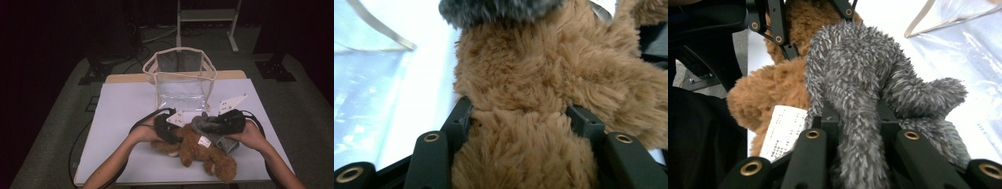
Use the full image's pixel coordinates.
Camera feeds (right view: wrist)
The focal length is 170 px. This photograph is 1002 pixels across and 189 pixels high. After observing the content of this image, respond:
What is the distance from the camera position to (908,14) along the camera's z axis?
35.7 cm

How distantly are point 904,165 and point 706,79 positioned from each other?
1.543 meters

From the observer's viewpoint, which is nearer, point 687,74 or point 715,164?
point 715,164

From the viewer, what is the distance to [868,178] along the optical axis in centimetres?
6.0

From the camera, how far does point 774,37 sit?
0.504 feet

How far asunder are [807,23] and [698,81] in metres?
1.435

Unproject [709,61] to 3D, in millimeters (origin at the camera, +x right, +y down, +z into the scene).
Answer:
(-314, -82, 425)

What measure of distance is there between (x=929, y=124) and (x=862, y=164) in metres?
0.051

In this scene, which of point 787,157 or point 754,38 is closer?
point 787,157

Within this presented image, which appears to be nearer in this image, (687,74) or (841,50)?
(841,50)

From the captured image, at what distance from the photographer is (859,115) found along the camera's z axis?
0.076 meters

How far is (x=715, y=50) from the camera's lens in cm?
40.4

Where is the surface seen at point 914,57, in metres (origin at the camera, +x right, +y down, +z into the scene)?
(0.136, -0.064, 0.292)

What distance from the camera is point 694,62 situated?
1152 mm

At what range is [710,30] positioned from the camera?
1.147 ft

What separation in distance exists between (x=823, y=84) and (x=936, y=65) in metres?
0.247

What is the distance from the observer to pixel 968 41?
298mm
